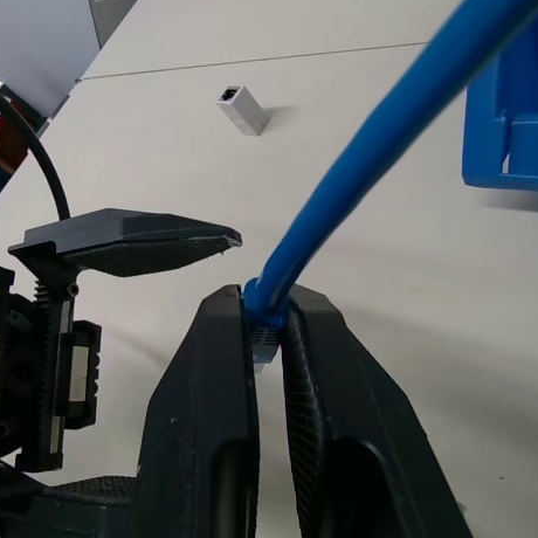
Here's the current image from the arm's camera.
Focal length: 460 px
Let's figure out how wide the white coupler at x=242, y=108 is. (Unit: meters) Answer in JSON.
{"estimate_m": 0.022}
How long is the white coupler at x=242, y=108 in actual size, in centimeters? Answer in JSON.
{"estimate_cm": 3.9}
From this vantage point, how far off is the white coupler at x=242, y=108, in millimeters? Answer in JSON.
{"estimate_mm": 314}
